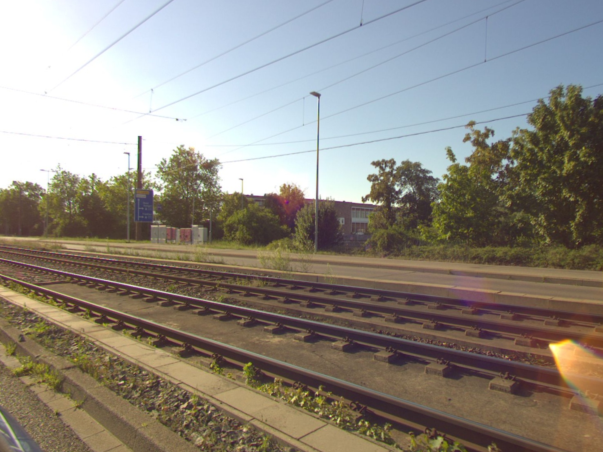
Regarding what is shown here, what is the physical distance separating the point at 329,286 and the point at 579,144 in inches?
393

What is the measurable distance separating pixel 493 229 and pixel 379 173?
27134 millimetres

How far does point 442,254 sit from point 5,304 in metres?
14.6

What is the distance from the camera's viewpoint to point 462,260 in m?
16.1

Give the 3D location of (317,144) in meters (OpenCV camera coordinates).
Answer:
(0.91, -4.37, 22.28)

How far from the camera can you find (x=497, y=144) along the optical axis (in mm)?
27850

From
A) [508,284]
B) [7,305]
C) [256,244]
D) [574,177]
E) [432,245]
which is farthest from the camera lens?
[256,244]

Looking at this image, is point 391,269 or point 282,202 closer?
point 391,269

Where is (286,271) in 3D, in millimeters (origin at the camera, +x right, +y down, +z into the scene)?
(-469, 1463, 13421)

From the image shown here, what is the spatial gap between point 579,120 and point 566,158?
4.83ft

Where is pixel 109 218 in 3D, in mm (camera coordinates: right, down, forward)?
(-35532, -1326, 77866)

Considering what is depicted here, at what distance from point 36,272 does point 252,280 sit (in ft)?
29.6

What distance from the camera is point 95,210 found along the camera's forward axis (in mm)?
75390

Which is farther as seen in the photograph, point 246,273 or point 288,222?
point 288,222

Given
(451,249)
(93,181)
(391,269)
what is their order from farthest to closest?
(93,181) > (451,249) > (391,269)

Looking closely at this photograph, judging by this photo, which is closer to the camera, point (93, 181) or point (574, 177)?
point (574, 177)

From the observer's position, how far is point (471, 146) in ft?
91.9

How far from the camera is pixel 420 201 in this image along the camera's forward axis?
42289mm

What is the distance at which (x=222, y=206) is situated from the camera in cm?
6444

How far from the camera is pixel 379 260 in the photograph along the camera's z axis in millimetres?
18730

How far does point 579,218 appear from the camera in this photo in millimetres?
14027

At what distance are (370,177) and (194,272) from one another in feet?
113

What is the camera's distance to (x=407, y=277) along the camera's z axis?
1353 cm
